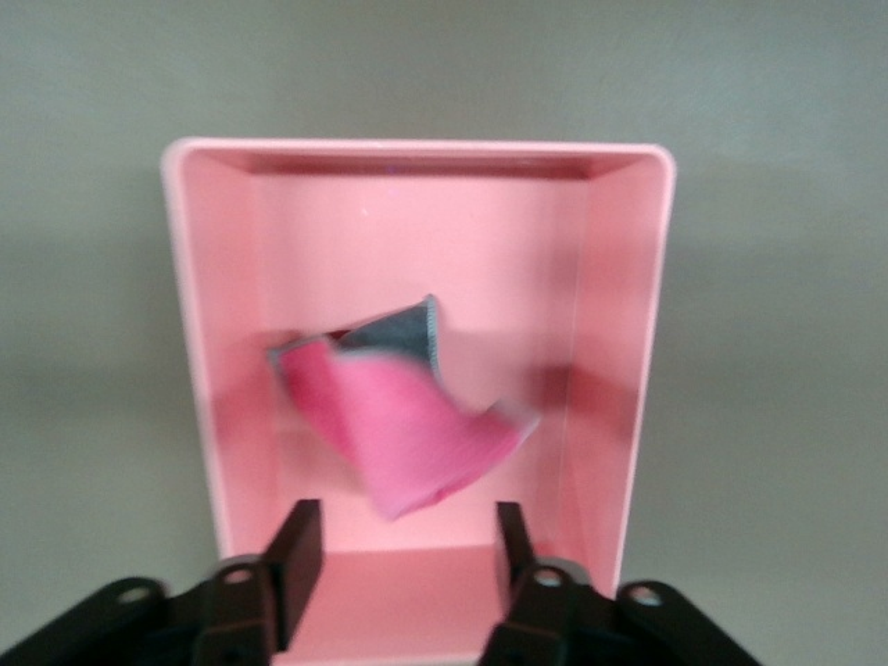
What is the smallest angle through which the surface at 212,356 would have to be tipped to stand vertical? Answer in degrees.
5 deg

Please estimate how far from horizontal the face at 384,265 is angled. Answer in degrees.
0 deg

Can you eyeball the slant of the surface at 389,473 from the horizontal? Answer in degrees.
13 deg

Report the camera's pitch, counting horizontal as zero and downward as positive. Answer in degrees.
72 deg

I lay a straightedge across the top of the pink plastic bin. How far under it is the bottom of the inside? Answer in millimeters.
96 mm

